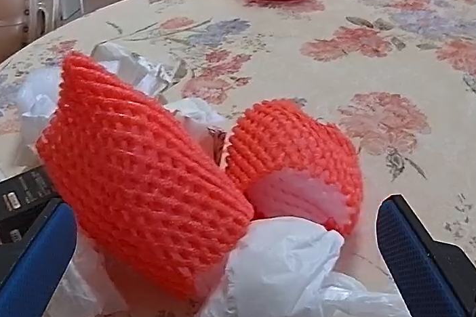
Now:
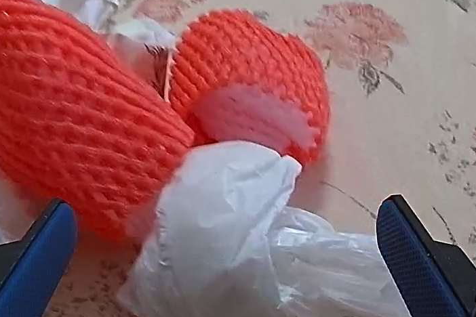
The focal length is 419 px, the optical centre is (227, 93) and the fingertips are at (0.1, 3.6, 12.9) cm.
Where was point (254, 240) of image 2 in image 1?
[308, 295]
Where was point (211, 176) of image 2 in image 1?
[274, 244]
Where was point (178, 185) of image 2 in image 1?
[244, 250]
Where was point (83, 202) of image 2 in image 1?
[162, 259]
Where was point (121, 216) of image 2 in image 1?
[193, 273]
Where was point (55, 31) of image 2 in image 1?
[147, 116]
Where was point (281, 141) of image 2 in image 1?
[321, 218]
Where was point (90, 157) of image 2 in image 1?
[171, 223]
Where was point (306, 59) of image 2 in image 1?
[344, 147]
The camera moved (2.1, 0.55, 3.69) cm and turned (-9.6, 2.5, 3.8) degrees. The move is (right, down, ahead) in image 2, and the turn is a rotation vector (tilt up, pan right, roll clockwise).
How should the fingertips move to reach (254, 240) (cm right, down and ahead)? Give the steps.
In image 1: (308, 295)
Lens distortion: too large to triangulate
Depth ≈ 12.6 cm
Right of the camera ≈ 0.8 cm
Down from the camera ≈ 4.6 cm
From the fingertips = (right, down, depth) − fingertips = (0.8, 4.6, 12.6) − (0.1, 3.6, 12.9) = (0.7, 1.0, -0.3) cm
Between the fingers? yes
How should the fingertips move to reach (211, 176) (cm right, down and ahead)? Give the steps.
In image 1: (274, 244)
Lens distortion: small
Corrected for the turn = (274, 244) rotated by (9.6, -2.5, -3.8) degrees = (261, 165)
Shift in x = 261 − 211 = 50 px
Pixels from centre = 261 − 227 = 34 px
Depth = (focal length × move right − pixels from centre × move ahead) ÷ shift = (419 × 2.1 − 34 × 3.69) ÷ 50 = (879.9 − 125.46) ÷ 50 = 754.44 ÷ 50 = 15.1 cm
Right of the camera = (x − centre x) × depth ÷ focal length = (211 − 227) × 15.1 ÷ 419 = -0.6 cm
Down from the camera = (y − centre y) × depth ÷ focal length = (176 − 93) × 15.1 ÷ 419 = 3.0 cm
From the fingertips = (right, down, depth) − fingertips = (-0.6, 3.0, 15.1) − (0.1, 3.6, 12.9) = (-0.7, -0.6, 2.2) cm
Between the fingers? no
